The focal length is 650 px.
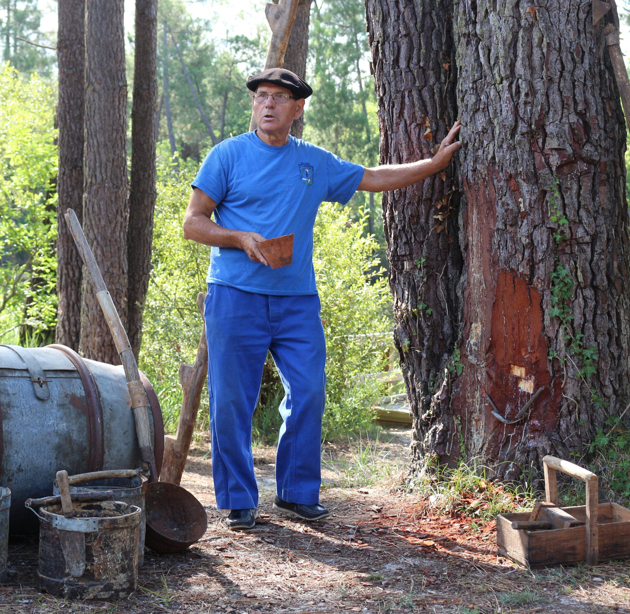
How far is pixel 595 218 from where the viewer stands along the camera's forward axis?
3.09 metres

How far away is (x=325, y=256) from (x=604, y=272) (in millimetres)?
4053

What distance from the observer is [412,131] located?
11.7 ft

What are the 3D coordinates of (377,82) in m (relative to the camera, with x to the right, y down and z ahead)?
(0.36, -1.29, 3.70)

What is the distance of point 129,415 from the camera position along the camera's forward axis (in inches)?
123

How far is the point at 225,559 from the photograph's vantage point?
2.88 m

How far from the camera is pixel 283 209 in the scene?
3.25m

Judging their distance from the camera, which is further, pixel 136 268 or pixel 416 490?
pixel 136 268

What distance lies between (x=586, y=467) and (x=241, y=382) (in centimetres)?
170

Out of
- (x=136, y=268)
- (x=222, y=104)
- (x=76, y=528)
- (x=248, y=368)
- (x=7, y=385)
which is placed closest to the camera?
(x=76, y=528)

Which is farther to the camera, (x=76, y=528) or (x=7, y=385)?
(x=7, y=385)

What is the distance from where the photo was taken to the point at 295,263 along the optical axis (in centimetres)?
329

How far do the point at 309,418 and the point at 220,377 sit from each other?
0.51 meters

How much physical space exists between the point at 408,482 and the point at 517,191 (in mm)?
1738

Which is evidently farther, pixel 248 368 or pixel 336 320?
pixel 336 320

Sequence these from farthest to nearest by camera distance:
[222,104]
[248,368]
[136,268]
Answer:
1. [222,104]
2. [136,268]
3. [248,368]

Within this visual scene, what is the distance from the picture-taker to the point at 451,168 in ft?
11.5

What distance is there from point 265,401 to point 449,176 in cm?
381

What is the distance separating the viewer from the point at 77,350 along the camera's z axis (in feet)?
21.1

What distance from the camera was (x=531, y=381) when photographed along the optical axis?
10.3 ft

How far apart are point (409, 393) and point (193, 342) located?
3543 mm

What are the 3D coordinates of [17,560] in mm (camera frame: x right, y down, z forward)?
(-1287, 1096, 2799)

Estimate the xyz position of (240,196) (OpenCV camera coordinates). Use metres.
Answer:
(-0.37, -0.56, 3.27)
